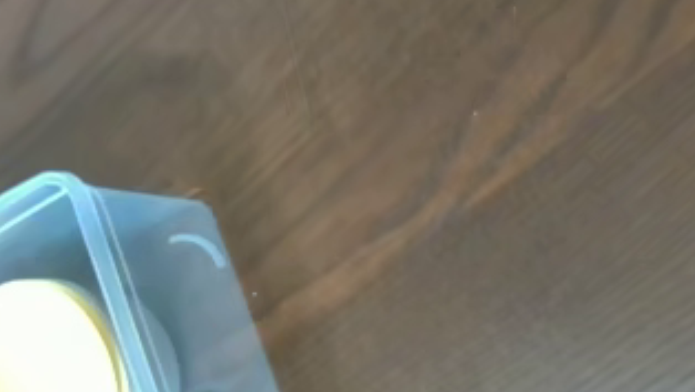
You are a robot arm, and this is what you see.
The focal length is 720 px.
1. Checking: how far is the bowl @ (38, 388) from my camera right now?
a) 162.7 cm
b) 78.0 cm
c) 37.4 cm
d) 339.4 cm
c
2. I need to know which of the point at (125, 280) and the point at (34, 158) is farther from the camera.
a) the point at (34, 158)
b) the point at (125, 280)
a
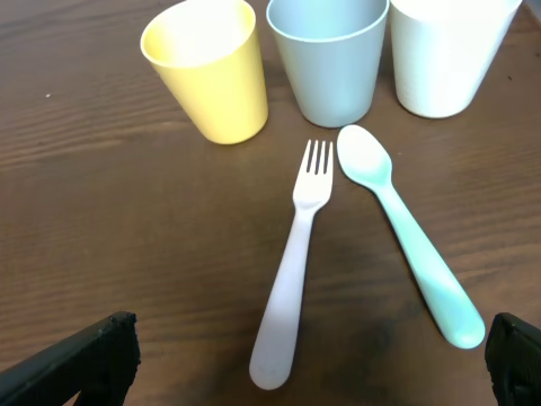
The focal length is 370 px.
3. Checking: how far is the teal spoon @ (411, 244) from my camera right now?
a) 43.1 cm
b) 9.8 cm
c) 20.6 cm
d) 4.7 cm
c
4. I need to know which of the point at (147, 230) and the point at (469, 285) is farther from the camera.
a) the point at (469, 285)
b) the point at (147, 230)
b
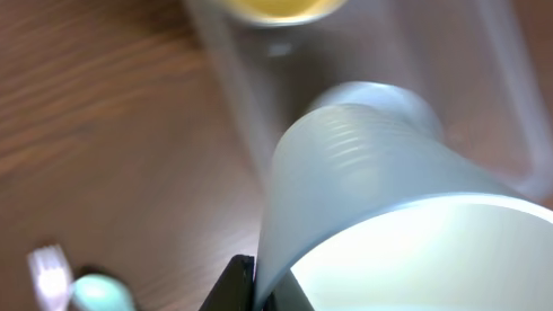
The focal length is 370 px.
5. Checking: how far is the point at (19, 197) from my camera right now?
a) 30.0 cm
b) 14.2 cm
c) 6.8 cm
a
